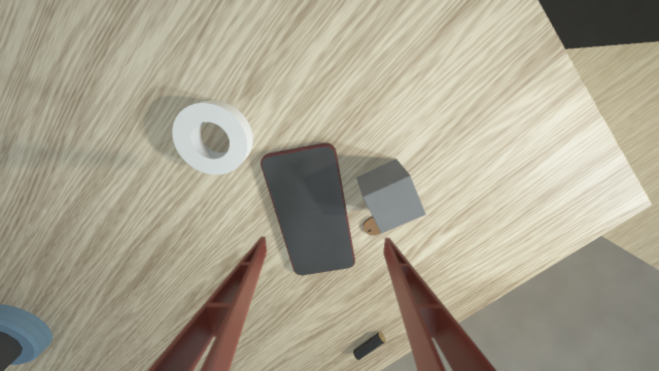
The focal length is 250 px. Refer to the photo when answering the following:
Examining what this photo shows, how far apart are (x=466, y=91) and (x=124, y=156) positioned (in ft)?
1.042

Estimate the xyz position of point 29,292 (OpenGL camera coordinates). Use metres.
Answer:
(-0.360, -0.128, -0.303)

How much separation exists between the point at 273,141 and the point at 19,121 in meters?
0.220

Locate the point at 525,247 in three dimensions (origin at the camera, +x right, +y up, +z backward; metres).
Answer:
(0.229, -0.073, -0.295)

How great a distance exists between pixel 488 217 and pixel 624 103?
102.2 cm

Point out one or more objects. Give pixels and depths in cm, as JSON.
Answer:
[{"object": "block", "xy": [390, 196], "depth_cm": 21.4}, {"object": "key", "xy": [371, 226], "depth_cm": 27.3}, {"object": "battery", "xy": [369, 345], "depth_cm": 34.4}, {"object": "phone", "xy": [310, 207], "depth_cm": 25.6}]

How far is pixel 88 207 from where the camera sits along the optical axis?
0.258 metres

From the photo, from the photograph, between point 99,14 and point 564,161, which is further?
point 564,161

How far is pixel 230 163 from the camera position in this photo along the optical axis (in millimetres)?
223

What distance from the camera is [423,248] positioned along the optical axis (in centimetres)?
29.2

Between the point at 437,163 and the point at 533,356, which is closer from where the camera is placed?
the point at 437,163

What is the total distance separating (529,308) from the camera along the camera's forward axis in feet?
1.665

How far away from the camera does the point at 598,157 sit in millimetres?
250

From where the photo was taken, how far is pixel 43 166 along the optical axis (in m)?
0.239

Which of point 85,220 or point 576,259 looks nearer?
point 85,220

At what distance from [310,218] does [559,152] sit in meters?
0.253

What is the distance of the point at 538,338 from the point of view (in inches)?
18.47

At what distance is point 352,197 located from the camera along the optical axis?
0.857 ft
